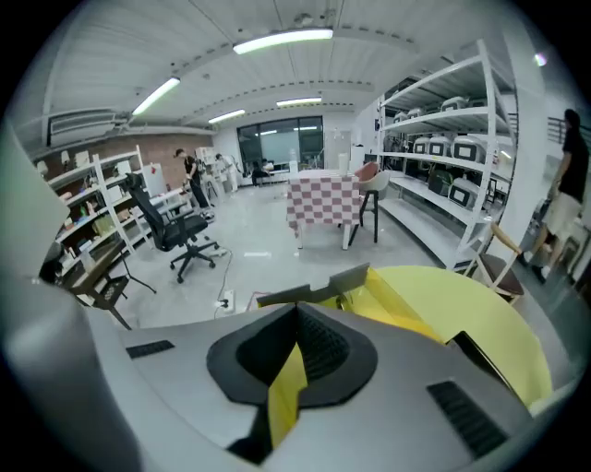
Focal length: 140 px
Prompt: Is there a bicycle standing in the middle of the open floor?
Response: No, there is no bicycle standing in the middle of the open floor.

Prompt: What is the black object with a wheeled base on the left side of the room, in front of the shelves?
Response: It is a black office chair.

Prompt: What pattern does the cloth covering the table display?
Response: The cloth displays a checkered pattern.

Prompt: Which is nearest the camera out of pixel 338,267 and pixel 406,315?
Response: Pixel 406,315

Prompt: Need the farther of pixel 276,253 and pixel 342,184 from the camera.
Response: Pixel 276,253

Prompt: Less than 0.9 m from the camera: is that where pixel 408,244 is? True or false?
Response: False

Prompt: How much distance separates the camera from the box located at 393,299? Use meters.
Response: 0.18 m

